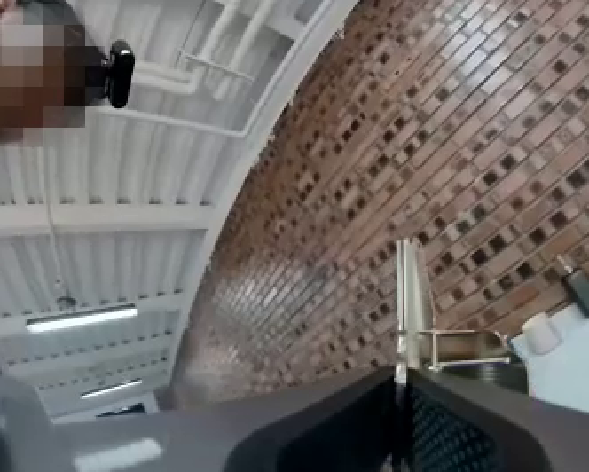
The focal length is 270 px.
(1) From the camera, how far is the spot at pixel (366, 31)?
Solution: Approximately 1.08 metres
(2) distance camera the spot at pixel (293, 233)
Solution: Approximately 1.52 metres
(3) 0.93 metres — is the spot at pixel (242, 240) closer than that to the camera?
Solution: No
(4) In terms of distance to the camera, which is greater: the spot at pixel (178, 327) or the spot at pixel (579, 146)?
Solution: The spot at pixel (178, 327)
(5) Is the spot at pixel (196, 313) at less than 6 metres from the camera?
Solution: Yes
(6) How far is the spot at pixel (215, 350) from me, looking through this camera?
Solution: Approximately 2.74 metres
